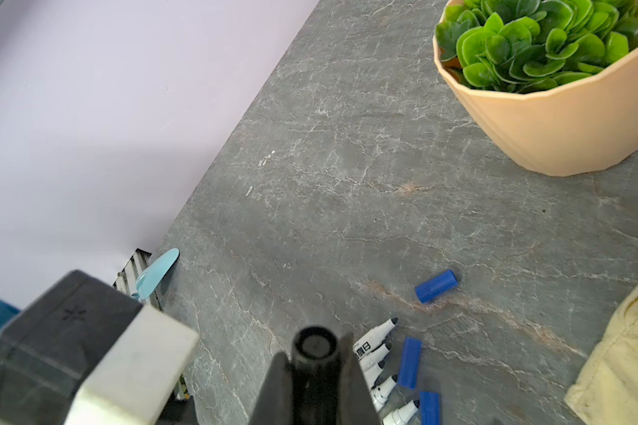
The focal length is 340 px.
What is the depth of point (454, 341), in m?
0.27
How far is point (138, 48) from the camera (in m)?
0.58
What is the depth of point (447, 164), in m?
0.34
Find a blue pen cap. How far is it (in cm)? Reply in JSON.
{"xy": [432, 288], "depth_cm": 28.3}
